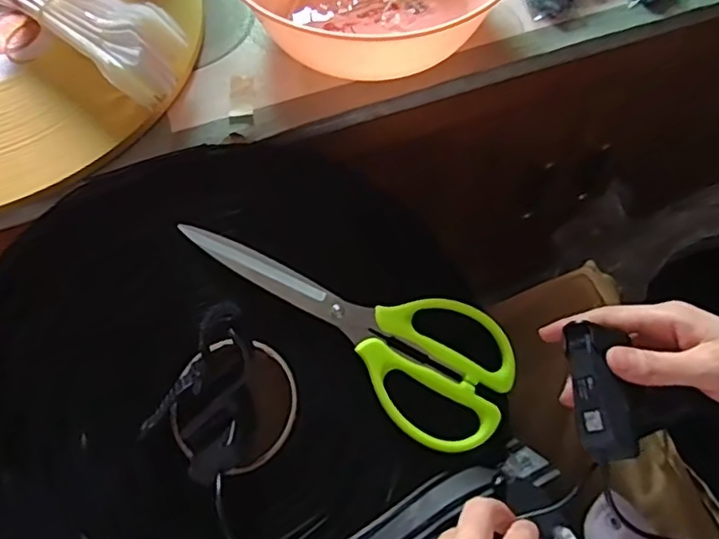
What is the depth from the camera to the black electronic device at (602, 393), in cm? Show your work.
Opposite edges: (586, 321), (609, 464)
True span parallel to the image plane ≈ 8.7 cm
Apparent span = √((609 − 586)² + (464 − 321)²) = 145 px
Focal length ≈ 590 px
Distance = focal length × true span / apparent span = 590 × 8.7 / 145 = 35.4 cm
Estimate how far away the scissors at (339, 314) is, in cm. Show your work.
Opposite edges: (190, 226), (444, 453)
True span parallel to the image plane ≈ 23.7 cm
Apparent span = √((444 − 190)² + (453 − 226)²) = 341 px
Distance = focal length × true span / apparent span = 590 × 23.7 / 341 = 41.0 cm
